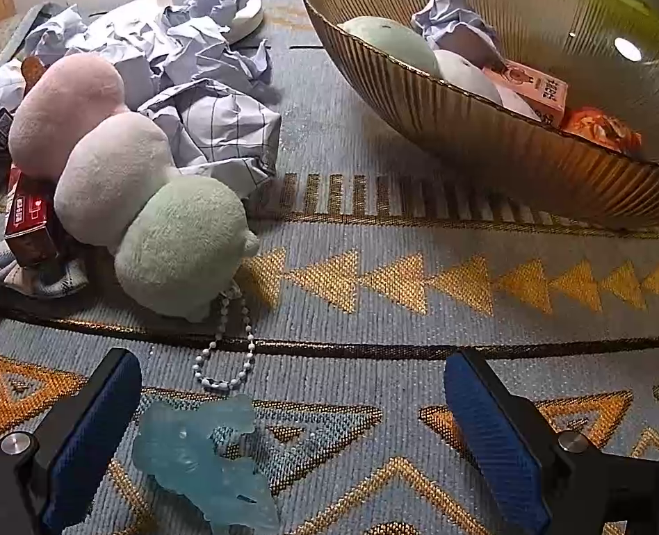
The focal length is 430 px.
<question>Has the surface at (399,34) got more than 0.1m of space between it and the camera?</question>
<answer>Yep</answer>
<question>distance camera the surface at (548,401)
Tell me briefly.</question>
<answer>It's 0.132m away.</answer>
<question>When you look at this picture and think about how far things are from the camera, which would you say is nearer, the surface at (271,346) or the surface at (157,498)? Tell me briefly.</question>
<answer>The surface at (157,498) is the nearer one.</answer>
